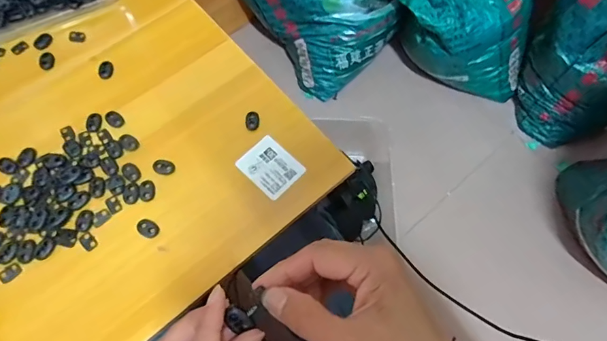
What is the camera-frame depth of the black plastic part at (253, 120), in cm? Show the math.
Edge pixels: (252, 111), (252, 131)
Physical size parallel to the image plane ≈ 2.2 cm
Size in pixels = 131 - 111 = 20 px
Focal length ≈ 410 px
Depth = focal length * physical size / size in pixels = 410 * 2.2 / 20 = 45.1 cm
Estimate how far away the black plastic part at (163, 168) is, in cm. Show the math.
Edge pixels: (152, 165), (175, 169)
Physical size parallel to the image plane ≈ 2.4 cm
Size in pixels = sqrt((175 - 152)^2 + (169 - 165)^2) = 23 px
Depth = focal length * physical size / size in pixels = 410 * 2.4 / 23 = 42.8 cm
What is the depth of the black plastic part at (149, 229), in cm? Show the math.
Edge pixels: (136, 228), (159, 228)
Physical size parallel to the image plane ≈ 2.3 cm
Size in pixels = 159 - 136 = 23 px
Depth = focal length * physical size / size in pixels = 410 * 2.3 / 23 = 41.0 cm
